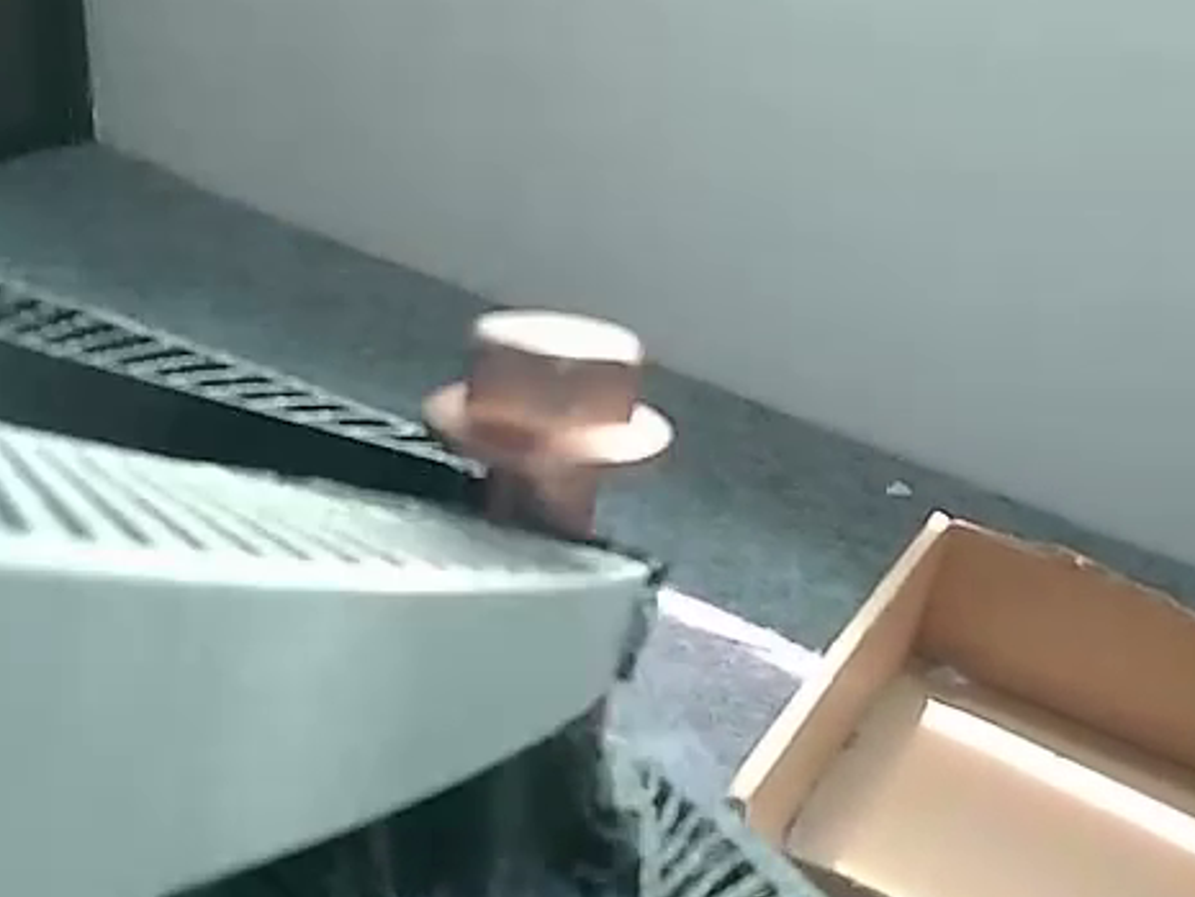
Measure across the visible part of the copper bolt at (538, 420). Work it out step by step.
Actual size ≈ 1.6 cm
Endpoints: (489, 477), (620, 328)
Size in the image = √((620 - 489)² + (477 - 328)²) = 198 px
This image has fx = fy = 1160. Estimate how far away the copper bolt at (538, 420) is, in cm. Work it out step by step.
Depth = focal length × actual size / size in the image = 1160 × 1.6 / 198 = 9.4 cm
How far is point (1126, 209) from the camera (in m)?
0.41
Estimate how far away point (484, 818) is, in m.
0.10
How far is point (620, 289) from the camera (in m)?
0.54
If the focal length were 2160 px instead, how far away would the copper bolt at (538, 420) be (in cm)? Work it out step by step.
Depth = focal length × actual size / size in the image = 2160 × 1.6 / 198 = 17.5 cm
